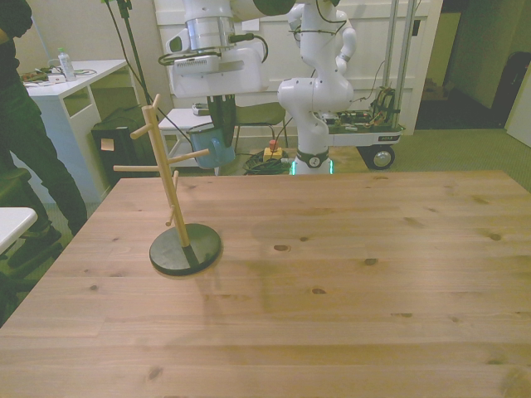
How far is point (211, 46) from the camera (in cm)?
54.8
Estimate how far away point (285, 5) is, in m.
0.57
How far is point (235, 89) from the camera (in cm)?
58.2
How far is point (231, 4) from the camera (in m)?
0.59
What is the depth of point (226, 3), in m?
0.55
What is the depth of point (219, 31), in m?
0.54
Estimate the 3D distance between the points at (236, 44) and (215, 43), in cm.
3.9
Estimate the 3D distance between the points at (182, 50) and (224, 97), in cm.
10.9
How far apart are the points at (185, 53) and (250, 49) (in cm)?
13.0
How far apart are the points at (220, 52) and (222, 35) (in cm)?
3.0
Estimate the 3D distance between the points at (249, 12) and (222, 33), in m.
0.09
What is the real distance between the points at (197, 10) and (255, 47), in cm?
11.1
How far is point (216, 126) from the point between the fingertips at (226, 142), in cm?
3.8
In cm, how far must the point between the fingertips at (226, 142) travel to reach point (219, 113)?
6.0
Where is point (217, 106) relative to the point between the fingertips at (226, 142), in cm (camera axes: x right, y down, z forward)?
-1.3, -6.3, -3.5
